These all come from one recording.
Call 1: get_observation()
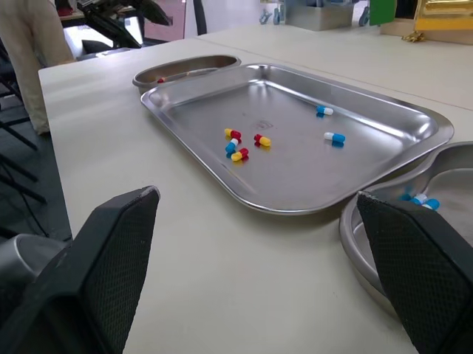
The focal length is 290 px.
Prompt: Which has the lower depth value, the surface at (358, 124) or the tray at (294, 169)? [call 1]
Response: The tray at (294, 169) is in front.

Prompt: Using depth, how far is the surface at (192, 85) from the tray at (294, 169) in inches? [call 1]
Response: Approximately 9.0 inches.

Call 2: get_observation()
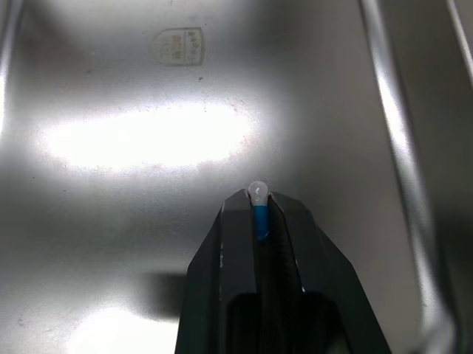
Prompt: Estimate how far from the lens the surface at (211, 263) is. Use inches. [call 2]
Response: Somewhere near 2.7 inches.

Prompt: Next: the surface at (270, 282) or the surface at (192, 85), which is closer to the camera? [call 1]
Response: That's the surface at (270, 282).

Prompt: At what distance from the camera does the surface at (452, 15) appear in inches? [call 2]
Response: It's 4.0 inches away.

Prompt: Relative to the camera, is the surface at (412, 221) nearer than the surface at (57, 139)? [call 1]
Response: Yes

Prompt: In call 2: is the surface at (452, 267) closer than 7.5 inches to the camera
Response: Yes

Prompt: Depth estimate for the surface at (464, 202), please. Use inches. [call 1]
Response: Approximately 7.4 inches.

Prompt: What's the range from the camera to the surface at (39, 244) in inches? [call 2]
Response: Looks like 3.9 inches.

